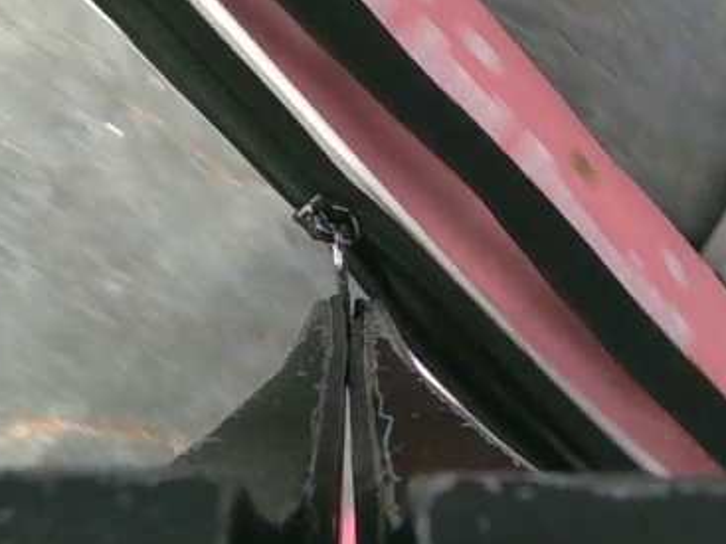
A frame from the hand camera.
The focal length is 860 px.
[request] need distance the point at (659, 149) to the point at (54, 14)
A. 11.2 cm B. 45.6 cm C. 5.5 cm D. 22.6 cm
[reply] D
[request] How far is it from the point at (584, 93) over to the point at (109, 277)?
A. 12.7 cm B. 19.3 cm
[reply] B
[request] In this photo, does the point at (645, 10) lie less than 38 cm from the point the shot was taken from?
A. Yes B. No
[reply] A
